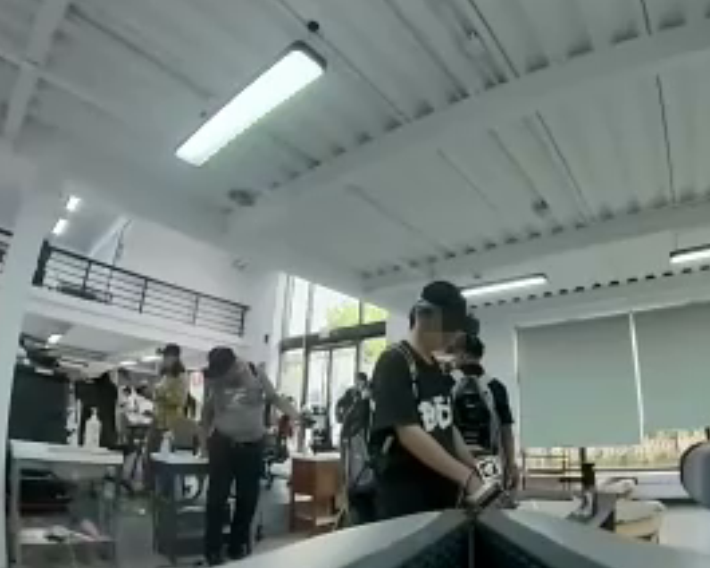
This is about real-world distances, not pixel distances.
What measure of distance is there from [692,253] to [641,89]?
1808mm

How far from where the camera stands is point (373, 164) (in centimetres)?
254.7

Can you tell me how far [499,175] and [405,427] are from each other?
218.3 centimetres

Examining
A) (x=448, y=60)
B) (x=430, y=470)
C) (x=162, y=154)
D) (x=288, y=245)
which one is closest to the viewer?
(x=430, y=470)

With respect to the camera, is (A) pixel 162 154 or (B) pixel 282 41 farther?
(A) pixel 162 154

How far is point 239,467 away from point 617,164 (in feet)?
11.325

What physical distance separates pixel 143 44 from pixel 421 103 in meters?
1.559

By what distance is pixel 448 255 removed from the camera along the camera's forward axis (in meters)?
4.218

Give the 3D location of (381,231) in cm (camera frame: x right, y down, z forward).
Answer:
(24.5, -49.9, 386.3)

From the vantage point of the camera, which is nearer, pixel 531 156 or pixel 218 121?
pixel 218 121

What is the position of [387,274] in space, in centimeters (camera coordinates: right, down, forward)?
(36.8, -11.2, 475.3)

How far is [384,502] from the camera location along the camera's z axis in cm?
124.4

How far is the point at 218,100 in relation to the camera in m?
2.411

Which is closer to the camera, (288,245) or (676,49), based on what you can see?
(676,49)

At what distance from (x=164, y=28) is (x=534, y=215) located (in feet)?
9.639

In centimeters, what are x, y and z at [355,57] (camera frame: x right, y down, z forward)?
(-4.2, -117.5, 200.9)

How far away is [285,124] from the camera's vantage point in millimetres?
2571

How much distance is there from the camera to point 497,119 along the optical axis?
200.9cm

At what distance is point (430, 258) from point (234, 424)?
259.5cm

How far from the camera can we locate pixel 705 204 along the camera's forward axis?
98.33 inches

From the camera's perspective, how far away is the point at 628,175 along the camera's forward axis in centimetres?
248.6

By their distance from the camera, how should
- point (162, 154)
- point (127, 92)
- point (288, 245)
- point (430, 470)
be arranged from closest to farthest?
point (430, 470) → point (127, 92) → point (162, 154) → point (288, 245)

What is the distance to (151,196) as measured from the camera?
3325 mm
